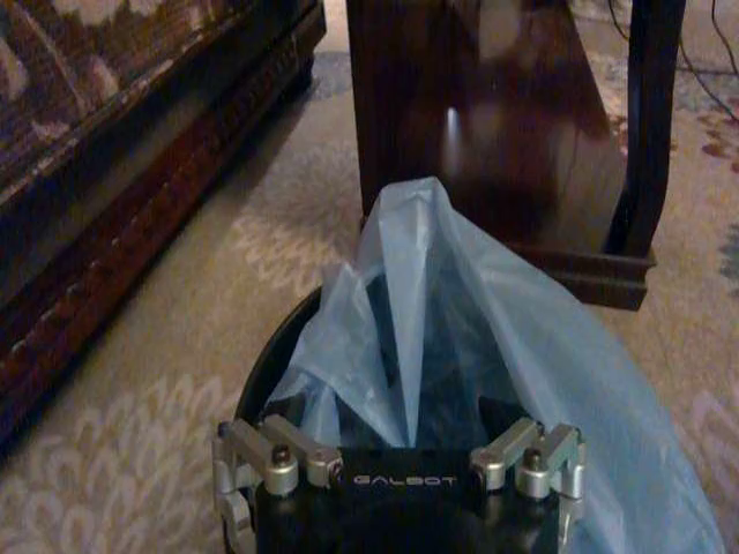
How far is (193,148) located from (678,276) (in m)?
0.863

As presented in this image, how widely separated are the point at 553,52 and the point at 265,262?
2.919 ft

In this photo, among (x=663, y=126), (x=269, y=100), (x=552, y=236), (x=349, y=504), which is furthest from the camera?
(x=269, y=100)

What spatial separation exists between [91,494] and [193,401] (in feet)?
0.457

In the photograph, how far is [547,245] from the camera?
0.575 m

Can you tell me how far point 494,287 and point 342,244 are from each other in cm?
54.3

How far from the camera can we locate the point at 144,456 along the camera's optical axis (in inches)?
19.62

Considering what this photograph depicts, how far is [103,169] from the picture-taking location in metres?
0.543

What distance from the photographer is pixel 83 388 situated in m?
0.568

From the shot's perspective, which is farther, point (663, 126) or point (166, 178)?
point (166, 178)

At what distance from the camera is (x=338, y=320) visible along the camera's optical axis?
0.733ft

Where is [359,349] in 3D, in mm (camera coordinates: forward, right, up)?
(217, -9, -30)

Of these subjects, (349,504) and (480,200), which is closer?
(349,504)

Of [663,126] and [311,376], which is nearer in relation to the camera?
[311,376]

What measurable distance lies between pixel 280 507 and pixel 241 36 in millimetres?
909

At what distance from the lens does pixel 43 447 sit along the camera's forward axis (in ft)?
1.689

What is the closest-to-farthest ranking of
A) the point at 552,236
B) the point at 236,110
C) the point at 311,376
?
the point at 311,376 < the point at 552,236 < the point at 236,110

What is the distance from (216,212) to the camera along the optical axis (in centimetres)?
82.3

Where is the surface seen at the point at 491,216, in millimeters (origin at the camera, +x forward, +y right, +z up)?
(623, 192, 79)

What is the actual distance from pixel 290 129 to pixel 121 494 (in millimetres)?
778

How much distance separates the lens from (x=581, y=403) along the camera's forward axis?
17.4cm

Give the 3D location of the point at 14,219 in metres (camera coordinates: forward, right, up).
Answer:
(0.438, -0.425, 0.053)

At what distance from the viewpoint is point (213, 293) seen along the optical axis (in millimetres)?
674
